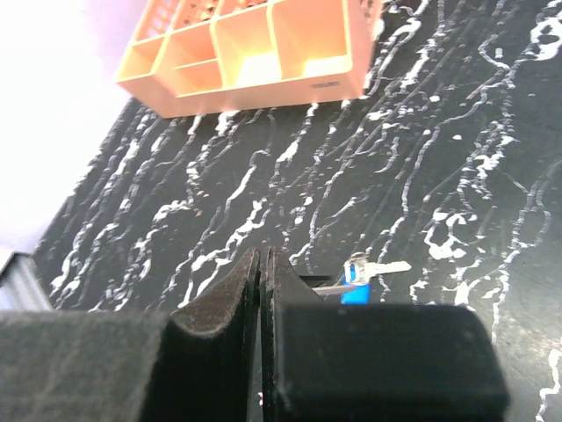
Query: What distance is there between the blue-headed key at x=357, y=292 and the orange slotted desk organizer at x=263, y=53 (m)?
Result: About 0.309 meters.
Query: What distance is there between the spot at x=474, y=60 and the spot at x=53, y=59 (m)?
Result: About 0.589 meters.
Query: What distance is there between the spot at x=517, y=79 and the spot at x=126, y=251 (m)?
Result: About 0.479 meters.
